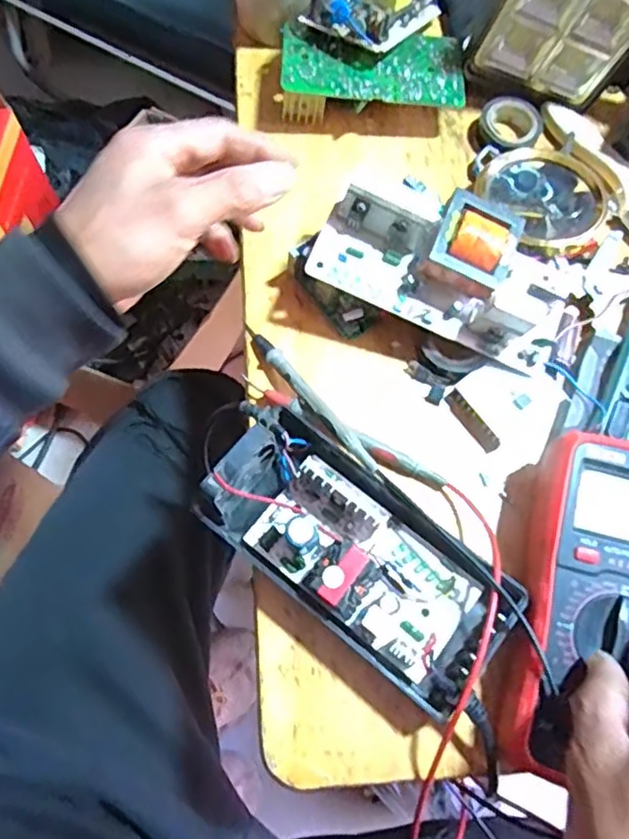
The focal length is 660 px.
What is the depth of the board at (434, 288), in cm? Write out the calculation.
Endpoints: (332, 209), (561, 314)
True size ≈ 16.0 cm
Size in the image = √((561 − 332)² + (314 − 209)²) = 252 px
Distance from the camera = focal length × true size ÷ size in the image = 660 × 16.0 ÷ 252 = 41.9 cm
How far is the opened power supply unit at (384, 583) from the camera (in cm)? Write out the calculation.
Endpoints: (212, 428), (475, 653)
True size ≈ 19.5 cm
Size in the image = √((475 − 212)² + (653 − 428)²) = 346 px
Distance from the camera = focal length × true size ÷ size in the image = 660 × 19.5 ÷ 346 = 37.2 cm
